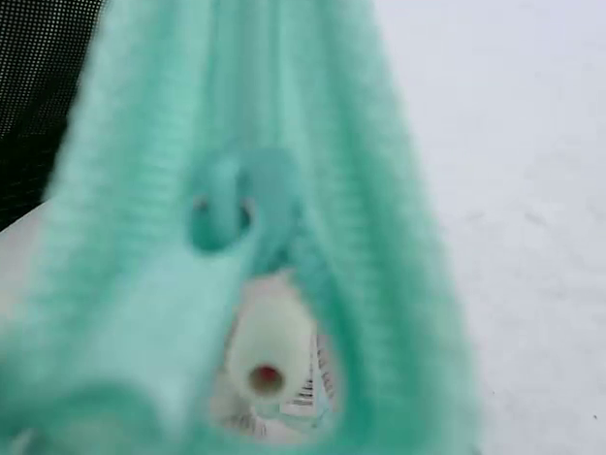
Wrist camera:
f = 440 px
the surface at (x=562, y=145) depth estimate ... 11.0in
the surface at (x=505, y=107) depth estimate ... 12.0in
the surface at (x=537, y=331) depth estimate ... 8.8in
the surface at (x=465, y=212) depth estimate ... 10.5in
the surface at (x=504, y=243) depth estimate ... 9.9in
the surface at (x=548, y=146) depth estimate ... 11.0in
